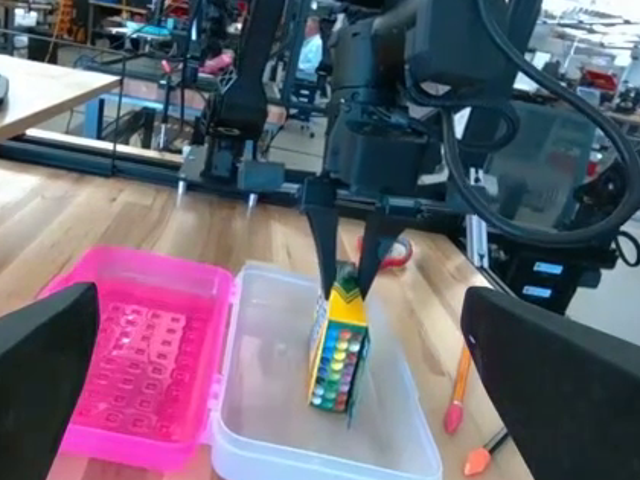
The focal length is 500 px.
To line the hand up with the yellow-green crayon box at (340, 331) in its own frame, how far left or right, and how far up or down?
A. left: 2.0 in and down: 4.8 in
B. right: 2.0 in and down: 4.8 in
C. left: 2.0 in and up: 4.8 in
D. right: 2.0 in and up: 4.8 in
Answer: B. right: 2.0 in and down: 4.8 in
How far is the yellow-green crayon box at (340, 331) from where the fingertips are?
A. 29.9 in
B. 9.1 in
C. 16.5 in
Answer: B. 9.1 in
